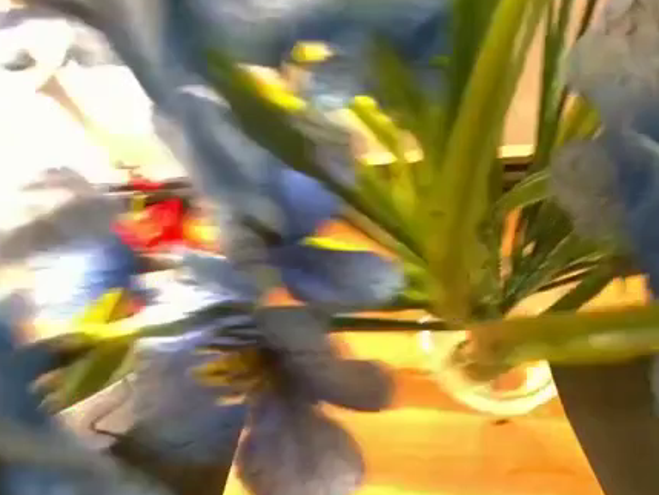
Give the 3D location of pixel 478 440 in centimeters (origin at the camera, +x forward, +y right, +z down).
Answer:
(26.9, 8.2, 10.6)

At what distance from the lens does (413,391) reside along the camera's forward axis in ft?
0.961

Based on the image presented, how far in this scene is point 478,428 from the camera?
0.271 meters

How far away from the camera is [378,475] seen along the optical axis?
0.910ft

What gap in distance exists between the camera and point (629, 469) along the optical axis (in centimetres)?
7.6

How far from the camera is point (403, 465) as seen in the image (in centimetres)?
27.6

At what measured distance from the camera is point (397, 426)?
0.940 ft

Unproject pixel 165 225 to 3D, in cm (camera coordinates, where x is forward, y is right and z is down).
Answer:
(39.4, -12.6, -1.7)

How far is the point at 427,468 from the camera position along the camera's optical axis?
0.890 ft

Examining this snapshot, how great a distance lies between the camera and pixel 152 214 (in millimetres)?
405

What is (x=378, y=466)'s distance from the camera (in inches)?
11.02

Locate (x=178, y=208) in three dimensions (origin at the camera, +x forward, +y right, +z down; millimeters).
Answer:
(399, -117, -31)
